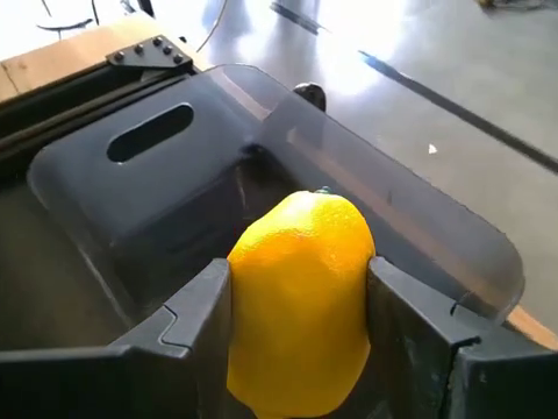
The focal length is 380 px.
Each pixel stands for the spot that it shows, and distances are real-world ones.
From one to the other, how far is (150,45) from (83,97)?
82 millimetres

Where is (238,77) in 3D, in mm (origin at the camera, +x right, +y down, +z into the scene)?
(-26, -85, 242)

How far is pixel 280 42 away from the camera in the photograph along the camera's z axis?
6.568 ft

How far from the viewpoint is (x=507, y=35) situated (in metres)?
2.005

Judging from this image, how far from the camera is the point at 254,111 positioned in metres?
0.253

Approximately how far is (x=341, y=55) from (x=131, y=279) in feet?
6.338

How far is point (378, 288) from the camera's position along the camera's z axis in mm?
93

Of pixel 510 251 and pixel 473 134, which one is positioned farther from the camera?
pixel 473 134

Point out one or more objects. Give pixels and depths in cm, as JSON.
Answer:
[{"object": "dark grey plastic basket", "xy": [184, 153], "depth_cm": 23.5}, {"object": "yellow plastic lemon", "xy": [301, 296], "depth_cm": 9.1}]

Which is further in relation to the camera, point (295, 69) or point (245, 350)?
point (295, 69)

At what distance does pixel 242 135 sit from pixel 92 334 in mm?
152

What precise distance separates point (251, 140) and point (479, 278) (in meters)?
0.167

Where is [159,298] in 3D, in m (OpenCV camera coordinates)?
(-0.068, 0.051, 0.214)

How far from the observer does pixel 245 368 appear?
0.311 feet

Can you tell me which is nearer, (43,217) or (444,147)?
(43,217)

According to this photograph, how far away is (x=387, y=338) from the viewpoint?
90mm

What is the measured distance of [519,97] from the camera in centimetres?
168.6

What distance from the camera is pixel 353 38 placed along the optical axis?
6.611 feet
